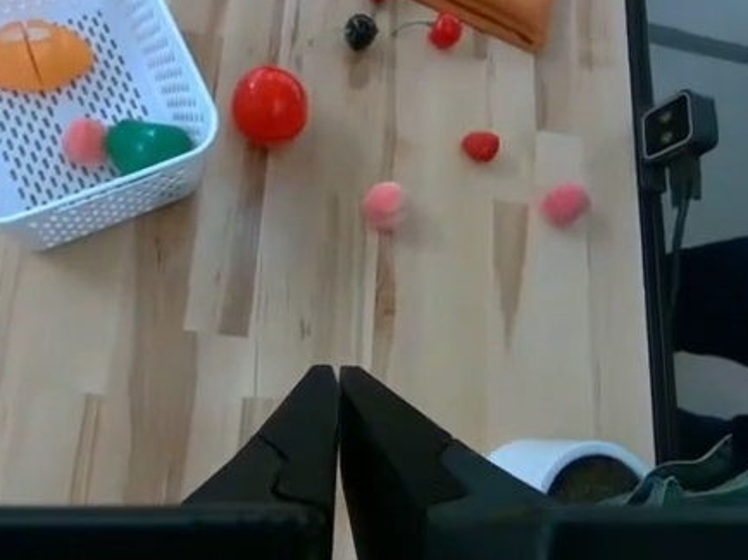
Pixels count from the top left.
1. To slide the small pink ball seen at (x=81, y=140) away from the red ball seen at (x=269, y=93), which way do I push it, left or right, from the camera's view?
left
2. If a robot misplaced the red ball seen at (x=269, y=93) onto the small pink ball seen at (x=81, y=140)'s location, which direction in the image fixes it, left or right?
right
